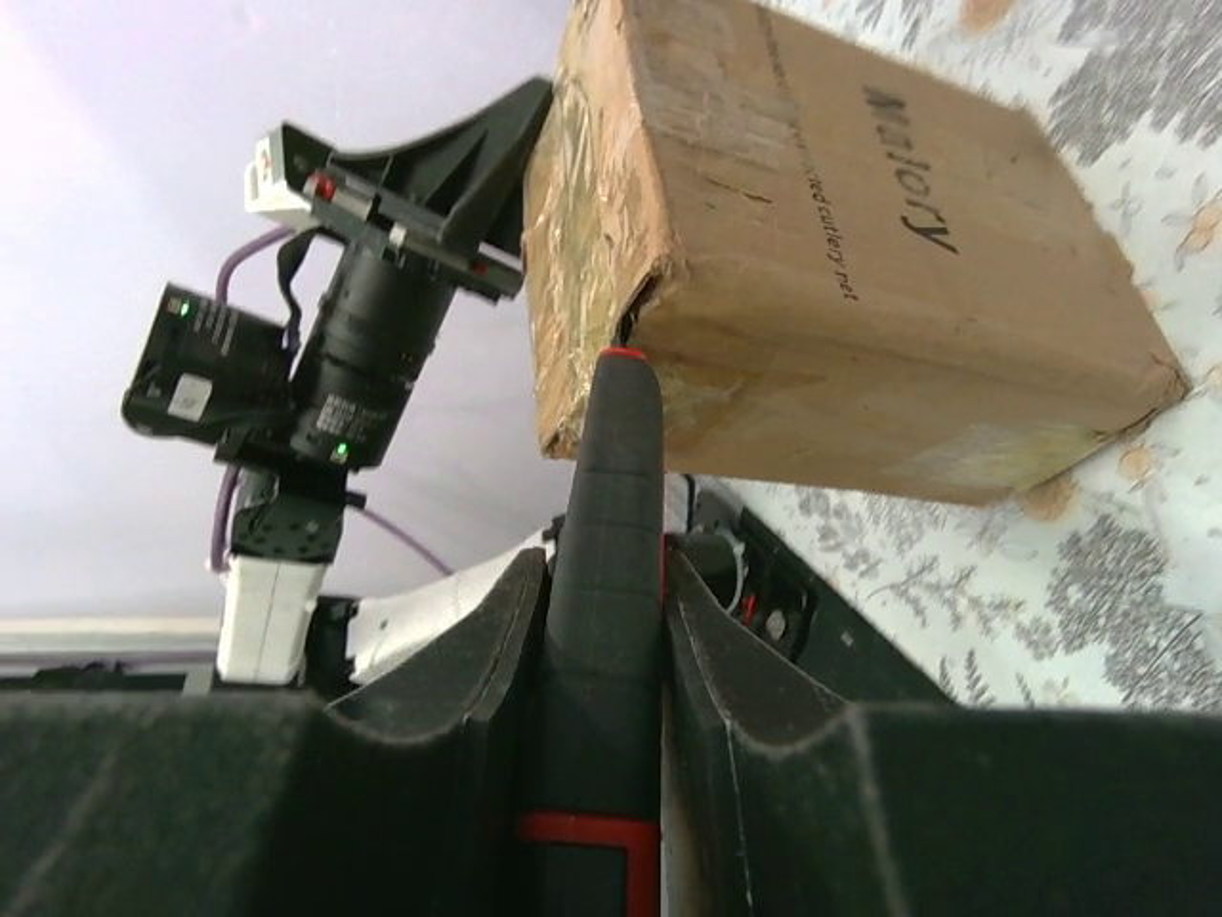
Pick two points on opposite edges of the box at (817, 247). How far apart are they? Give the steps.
True span: about 23.6 cm
Edges: (527, 215), (1130, 282)
Span in pixels = sqrt((1130 - 527)^2 + (282 - 215)^2) = 607 px
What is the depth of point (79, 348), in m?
0.691
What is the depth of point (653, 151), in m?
0.213
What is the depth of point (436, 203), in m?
0.339
